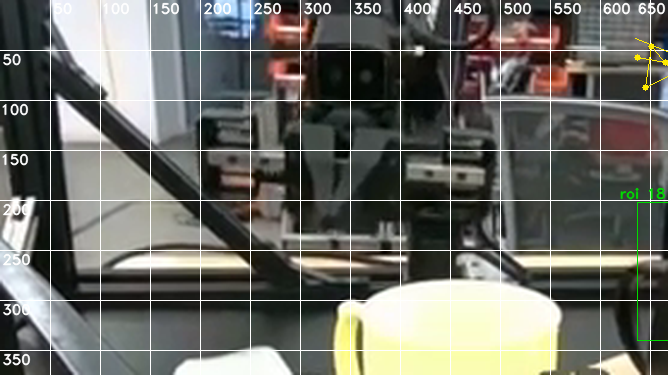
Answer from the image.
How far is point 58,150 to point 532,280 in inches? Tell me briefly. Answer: Roughly 17.6 inches in a straight line.
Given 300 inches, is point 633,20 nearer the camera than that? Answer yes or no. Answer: yes
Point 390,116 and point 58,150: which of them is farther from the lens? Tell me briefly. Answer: Point 58,150 is the more distant one.
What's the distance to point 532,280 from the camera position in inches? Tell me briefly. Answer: Maybe 29.3 inches.
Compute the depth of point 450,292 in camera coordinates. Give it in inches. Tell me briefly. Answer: Its depth is about 14.1 inches.
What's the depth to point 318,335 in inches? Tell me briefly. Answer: 26.0 inches, roughly.
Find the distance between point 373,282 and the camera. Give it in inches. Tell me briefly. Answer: Depth: 29.5 inches.
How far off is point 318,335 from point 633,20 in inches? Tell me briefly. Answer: About 142.0 inches apart.
